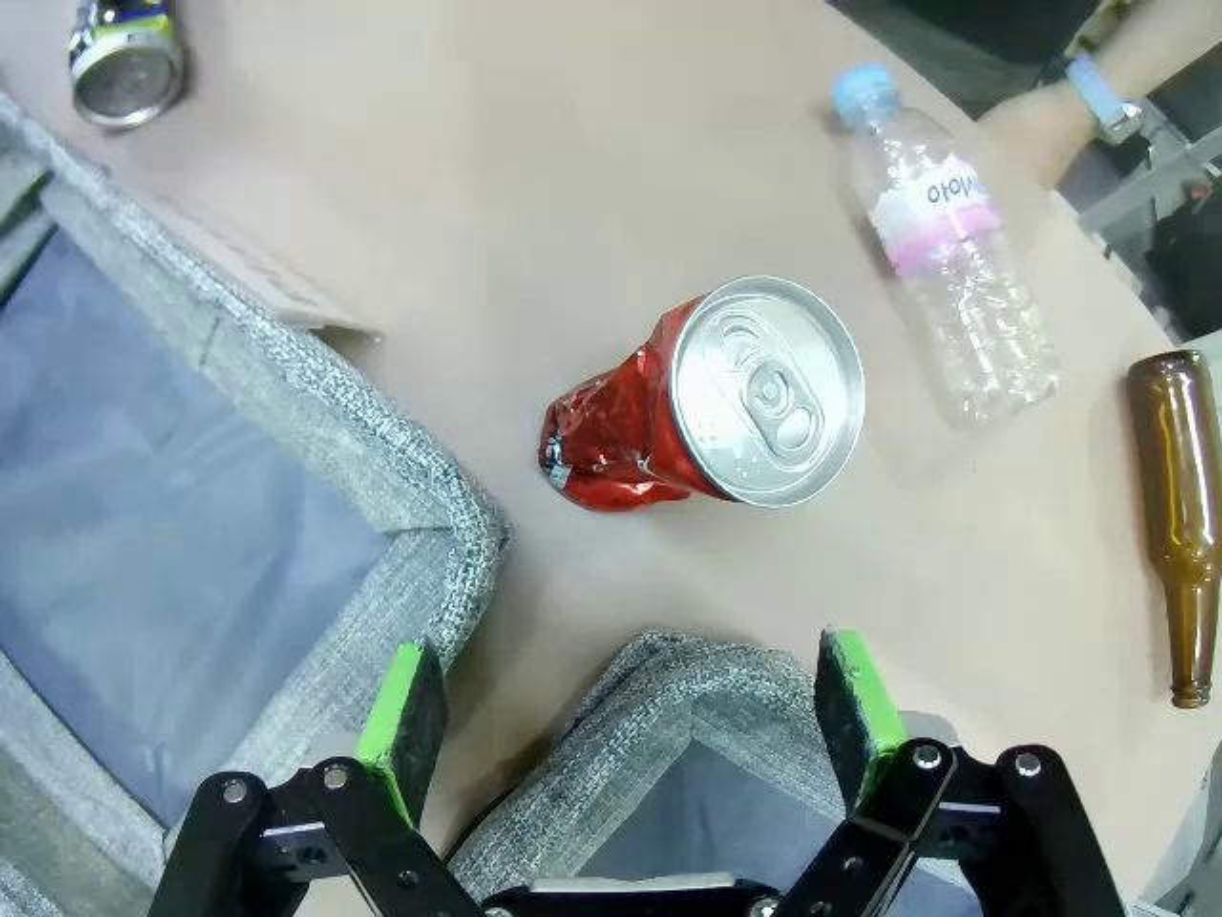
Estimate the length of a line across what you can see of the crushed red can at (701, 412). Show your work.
Real size ≈ 4.3 cm
Endpoints: (700, 297), (702, 492)
Apparent size = √((702 − 700)² + (492 − 297)²) = 195 px
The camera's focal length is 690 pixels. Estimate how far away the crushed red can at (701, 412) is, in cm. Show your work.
Depth = focal length × real size / apparent size = 690 × 4.3 / 195 = 15.2 cm
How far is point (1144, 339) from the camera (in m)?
0.316
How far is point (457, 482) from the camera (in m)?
0.155
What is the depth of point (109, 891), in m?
0.176
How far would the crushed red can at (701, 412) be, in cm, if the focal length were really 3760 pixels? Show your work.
Depth = focal length × real size / apparent size = 3760 × 4.3 / 195 = 82.9 cm
